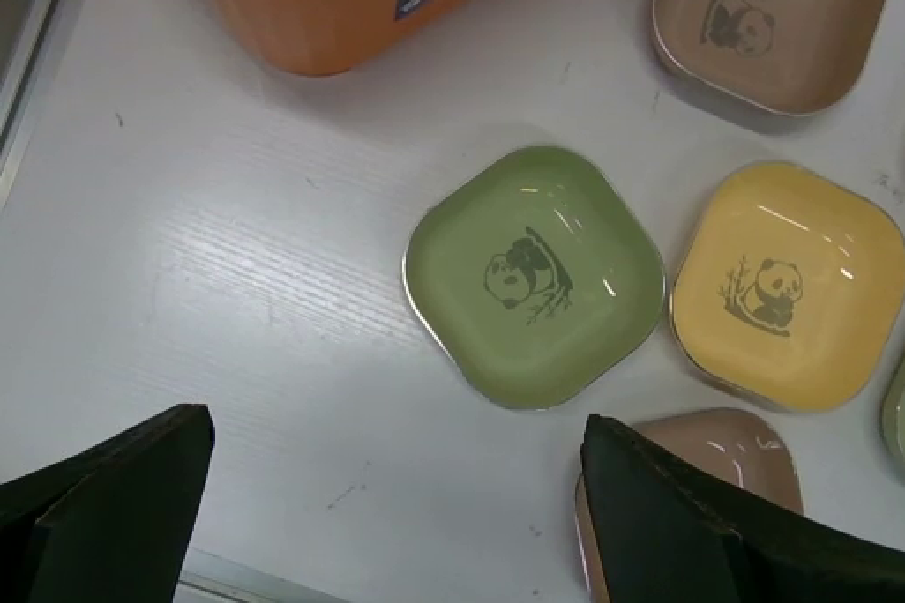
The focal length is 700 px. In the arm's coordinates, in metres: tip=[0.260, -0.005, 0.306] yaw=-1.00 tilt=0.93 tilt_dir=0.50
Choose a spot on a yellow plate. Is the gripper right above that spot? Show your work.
Yellow plate: at (794, 279)
Going straight down, the gripper lands at: (369, 393)
Offset right in the picture ≈ 0.285 m
Offset up in the picture ≈ 0.077 m
Picture right, in the arm's axes = (cos(yaw), sin(yaw)) = (cos(-1.00), sin(-1.00)) = (0.540, -0.841)
Picture up, in the arm's axes = (-sin(yaw), cos(yaw)) = (0.841, 0.540)
Move = offset right × picture right + offset up × picture up = 0.285 × (0.540, -0.841) + 0.077 × (0.841, 0.540) = (0.219, -0.198) m
Goal = tip + move = (0.260, -0.005) + (0.219, -0.198) = (0.479, -0.203) m
Distance to move = √(0.219² + (-0.198)²) = 0.295 m
Lined up (within 0.02 m)? 0.295 ≥ 0.02, so no
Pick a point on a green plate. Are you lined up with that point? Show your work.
Green plate: at (535, 281)
Going straight down, the gripper lands at: (369, 393)
Offset right in the picture ≈ 0.107 m
Offset up in the picture ≈ 0.073 m
Picture right, in the arm's axes = (cos(yaw), sin(yaw)) = (cos(-1.00), sin(-1.00)) = (0.540, -0.841)
Picture up, in the arm's axes = (-sin(yaw), cos(yaw)) = (0.841, 0.540)
Move = offset right × picture right + offset up × picture up = 0.107 × (0.540, -0.841) + 0.073 × (0.841, 0.540) = (0.119, -0.051) m
Goal = tip + move = (0.260, -0.005) + (0.119, -0.051) = (0.379, -0.056) m
Distance to move = √(0.119² + (-0.051)²) = 0.129 m
Lined up (within 0.02 m)? 0.129 ≥ 0.02, so no
